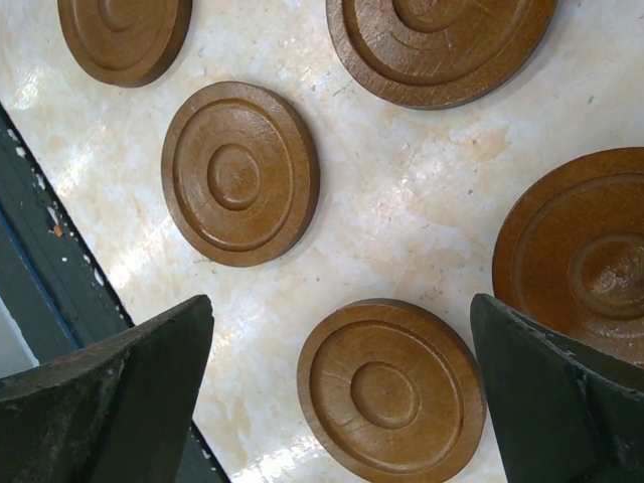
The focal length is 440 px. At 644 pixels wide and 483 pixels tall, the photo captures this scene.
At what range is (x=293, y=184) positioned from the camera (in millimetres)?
247

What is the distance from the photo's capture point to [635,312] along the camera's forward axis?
18.0 centimetres

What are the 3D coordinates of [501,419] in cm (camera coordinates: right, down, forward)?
(5.0, 4.9, 11.6)

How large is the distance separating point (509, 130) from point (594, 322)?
3.80 inches

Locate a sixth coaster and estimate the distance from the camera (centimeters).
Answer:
[636, 260], 17.8 centimeters

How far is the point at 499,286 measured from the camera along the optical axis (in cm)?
20.3

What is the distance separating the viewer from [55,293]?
0.38 meters

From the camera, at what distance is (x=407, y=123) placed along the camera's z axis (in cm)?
22.2

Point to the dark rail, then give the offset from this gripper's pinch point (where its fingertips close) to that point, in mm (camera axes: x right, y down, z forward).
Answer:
(16, 262), offset (-268, -4, 240)

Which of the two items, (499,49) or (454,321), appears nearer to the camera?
(499,49)

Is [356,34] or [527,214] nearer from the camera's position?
[527,214]

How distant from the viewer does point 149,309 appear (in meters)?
0.33

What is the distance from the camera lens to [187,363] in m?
0.13

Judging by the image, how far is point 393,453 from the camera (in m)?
0.24

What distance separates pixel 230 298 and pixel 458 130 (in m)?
0.18

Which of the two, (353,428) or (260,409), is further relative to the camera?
(260,409)

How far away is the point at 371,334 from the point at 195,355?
12.7 cm

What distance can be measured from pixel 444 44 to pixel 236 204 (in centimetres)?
14.8

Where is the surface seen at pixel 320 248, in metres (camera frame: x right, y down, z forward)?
(0.000, 0.004, 0.256)
